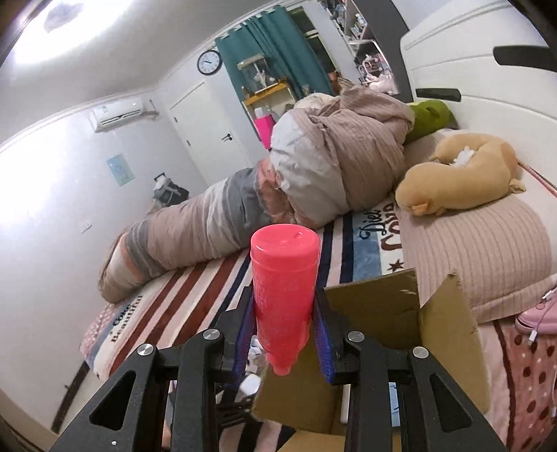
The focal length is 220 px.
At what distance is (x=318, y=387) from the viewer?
225mm

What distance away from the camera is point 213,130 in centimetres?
323.2

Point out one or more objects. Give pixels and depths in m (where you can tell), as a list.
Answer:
- white headboard (477,66)
- tan plush toy (463,172): 0.322 m
- cable (533,335)
- red cylindrical bottle (283,280)
- ribbed pillow (477,244)

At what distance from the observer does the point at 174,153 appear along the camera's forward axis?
10.657 ft

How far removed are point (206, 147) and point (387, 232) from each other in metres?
3.529

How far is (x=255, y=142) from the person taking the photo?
321.7cm

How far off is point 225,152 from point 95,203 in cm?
216.6

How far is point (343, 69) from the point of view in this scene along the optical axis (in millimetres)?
2270

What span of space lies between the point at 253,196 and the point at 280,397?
600 millimetres

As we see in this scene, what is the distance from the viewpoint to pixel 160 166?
2951mm

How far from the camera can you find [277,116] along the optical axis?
8.902 feet

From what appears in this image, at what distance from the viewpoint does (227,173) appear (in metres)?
3.623

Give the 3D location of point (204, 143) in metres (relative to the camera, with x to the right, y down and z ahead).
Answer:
(-1.249, -1.398, 3.400)

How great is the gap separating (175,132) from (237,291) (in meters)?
3.680

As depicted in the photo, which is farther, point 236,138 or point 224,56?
point 236,138

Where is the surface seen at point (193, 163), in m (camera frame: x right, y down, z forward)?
(-1.512, -1.134, 3.626)

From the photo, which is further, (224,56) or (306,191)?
(224,56)
